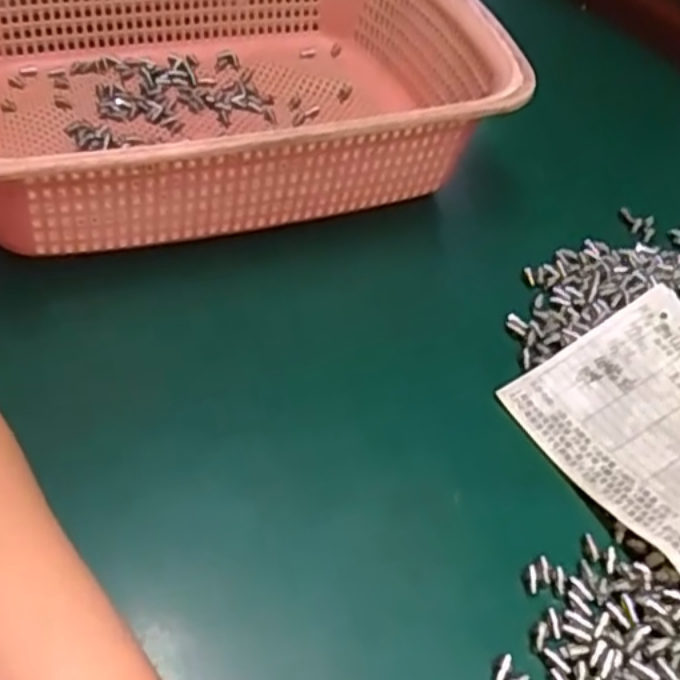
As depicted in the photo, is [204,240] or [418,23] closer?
[204,240]

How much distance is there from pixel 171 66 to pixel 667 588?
39.4cm

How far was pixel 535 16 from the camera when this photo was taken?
0.649 metres

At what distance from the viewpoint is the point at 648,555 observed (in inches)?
11.80

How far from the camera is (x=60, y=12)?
467mm

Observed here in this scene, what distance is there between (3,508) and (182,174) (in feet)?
0.537

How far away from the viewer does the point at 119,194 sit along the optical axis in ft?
1.080

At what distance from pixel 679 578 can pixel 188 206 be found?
245 mm

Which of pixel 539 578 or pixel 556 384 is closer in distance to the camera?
pixel 539 578

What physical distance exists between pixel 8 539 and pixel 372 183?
0.787ft

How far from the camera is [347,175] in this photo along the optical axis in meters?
0.371

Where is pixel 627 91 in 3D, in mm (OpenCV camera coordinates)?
(226, -198, 636)

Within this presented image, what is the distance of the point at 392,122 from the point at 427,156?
0.141 feet

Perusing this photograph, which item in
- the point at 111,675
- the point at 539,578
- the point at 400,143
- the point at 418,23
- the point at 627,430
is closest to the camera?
the point at 111,675

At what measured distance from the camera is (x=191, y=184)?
1.109ft

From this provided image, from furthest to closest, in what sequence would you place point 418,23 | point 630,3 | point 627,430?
point 630,3
point 418,23
point 627,430

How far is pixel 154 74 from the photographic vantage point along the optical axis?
48.2cm

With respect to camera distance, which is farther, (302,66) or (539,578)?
(302,66)

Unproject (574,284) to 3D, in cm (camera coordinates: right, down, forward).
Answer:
(11.4, -2.8, 39.5)

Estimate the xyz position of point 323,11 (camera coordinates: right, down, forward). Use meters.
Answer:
(-0.011, -0.217, 0.509)

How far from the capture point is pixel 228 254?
39.1 cm

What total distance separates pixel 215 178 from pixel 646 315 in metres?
0.196

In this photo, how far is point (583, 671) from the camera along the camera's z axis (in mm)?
269
